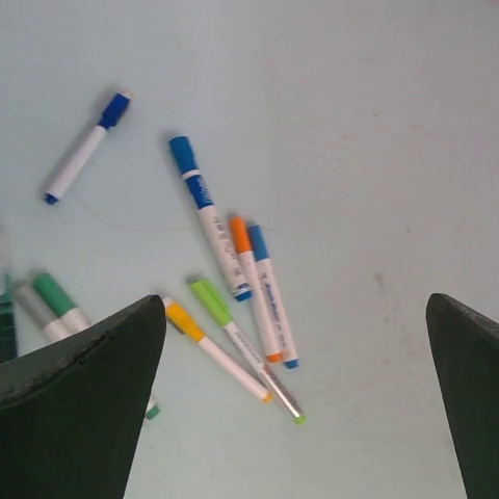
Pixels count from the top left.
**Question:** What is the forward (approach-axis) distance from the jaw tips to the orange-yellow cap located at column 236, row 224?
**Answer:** 172 mm.

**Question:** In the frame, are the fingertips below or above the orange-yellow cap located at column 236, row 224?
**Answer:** Below.

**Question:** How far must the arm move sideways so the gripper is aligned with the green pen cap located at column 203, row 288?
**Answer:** Left: 74 mm.

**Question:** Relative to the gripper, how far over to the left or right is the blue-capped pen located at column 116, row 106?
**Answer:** Left: 141 mm.

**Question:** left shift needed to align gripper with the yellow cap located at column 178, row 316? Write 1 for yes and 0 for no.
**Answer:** 1

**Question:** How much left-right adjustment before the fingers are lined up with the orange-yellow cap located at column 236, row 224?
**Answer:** Left: 52 mm.

